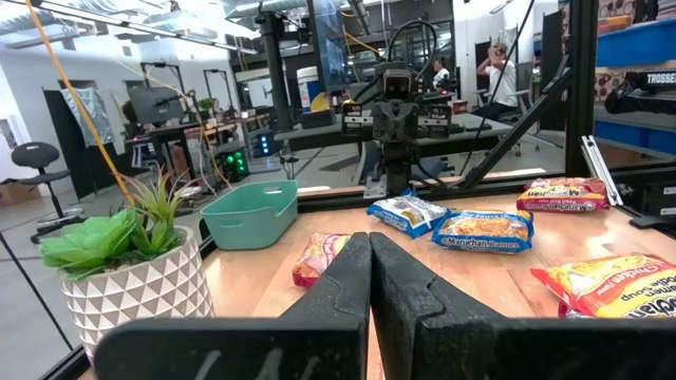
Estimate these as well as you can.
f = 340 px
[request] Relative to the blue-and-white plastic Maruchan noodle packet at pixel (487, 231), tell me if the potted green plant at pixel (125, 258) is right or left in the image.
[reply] left
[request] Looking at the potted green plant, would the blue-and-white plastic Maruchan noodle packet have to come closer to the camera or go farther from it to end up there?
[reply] closer
